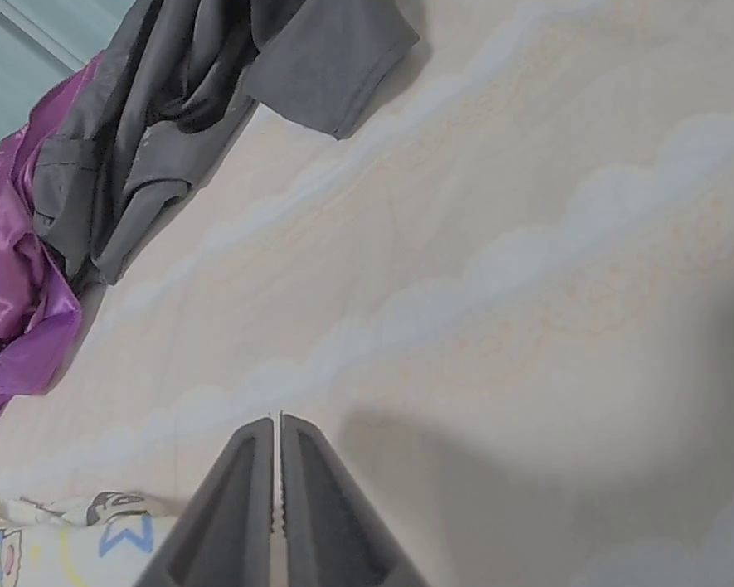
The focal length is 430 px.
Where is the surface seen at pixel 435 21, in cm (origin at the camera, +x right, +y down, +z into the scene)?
(3.5, -11.6, 16.7)

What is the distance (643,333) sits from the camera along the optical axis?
3.47 inches

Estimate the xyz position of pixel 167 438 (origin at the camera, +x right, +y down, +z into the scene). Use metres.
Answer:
(-0.071, 0.057, 0.149)

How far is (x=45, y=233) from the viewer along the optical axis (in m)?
0.196

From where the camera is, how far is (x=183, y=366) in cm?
16.2

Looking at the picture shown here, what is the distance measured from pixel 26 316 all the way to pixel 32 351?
2.9 centimetres

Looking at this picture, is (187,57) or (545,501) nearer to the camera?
(545,501)

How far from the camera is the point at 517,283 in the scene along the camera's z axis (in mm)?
108

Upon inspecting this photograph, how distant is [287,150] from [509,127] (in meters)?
0.102

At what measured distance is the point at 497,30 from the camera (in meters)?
0.145

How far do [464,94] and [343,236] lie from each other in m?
0.066

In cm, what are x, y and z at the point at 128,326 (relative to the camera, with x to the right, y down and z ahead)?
(-11.8, 2.1, 19.8)

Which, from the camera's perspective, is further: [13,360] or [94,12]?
[94,12]

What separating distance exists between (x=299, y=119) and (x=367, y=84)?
3.8cm

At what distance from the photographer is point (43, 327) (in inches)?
8.53

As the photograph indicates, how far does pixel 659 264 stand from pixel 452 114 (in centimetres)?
8.3

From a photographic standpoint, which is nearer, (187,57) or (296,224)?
(296,224)

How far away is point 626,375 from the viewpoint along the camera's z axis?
87mm

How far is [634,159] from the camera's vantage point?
4.00 inches

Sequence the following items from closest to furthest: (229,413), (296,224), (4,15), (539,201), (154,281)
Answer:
(539,201) < (229,413) < (296,224) < (154,281) < (4,15)

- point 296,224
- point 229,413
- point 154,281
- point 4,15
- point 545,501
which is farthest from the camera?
point 4,15

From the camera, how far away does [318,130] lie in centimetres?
17.8

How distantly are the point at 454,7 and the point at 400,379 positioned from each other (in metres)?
0.155
